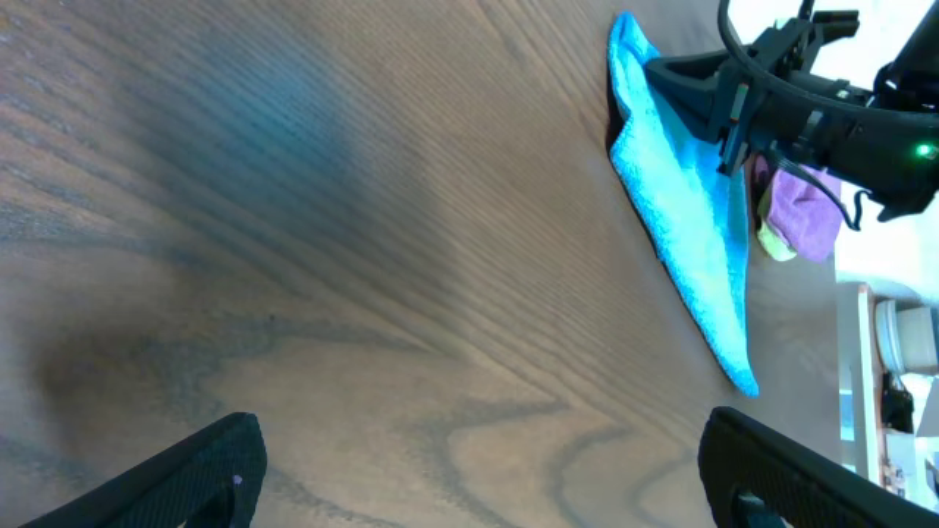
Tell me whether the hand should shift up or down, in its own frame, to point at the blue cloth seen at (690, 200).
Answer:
down
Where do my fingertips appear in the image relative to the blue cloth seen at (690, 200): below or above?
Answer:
below
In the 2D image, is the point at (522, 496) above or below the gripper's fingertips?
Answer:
below
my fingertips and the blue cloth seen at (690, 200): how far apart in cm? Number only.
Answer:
36.8
